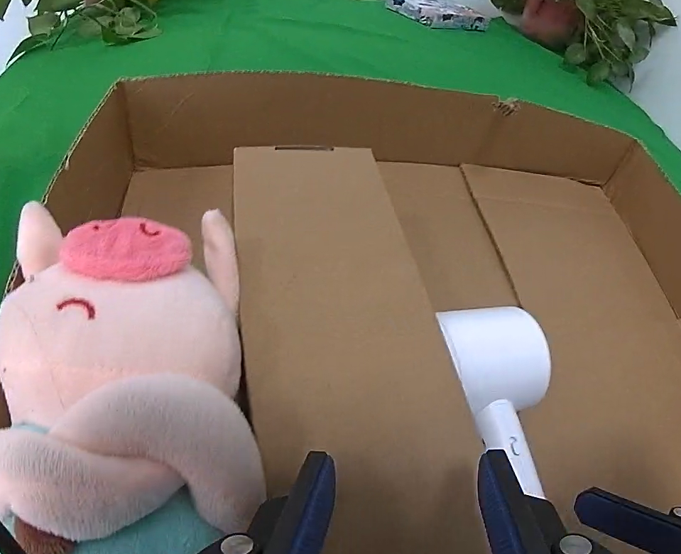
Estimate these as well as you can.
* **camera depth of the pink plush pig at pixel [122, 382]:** 10.2 centimetres.
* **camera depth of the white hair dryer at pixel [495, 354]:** 18.2 centimetres.
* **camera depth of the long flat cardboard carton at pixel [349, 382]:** 15.1 centimetres.
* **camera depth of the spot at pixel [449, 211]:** 32.6 centimetres.
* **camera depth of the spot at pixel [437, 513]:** 12.4 centimetres.
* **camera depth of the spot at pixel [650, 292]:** 31.3 centimetres.
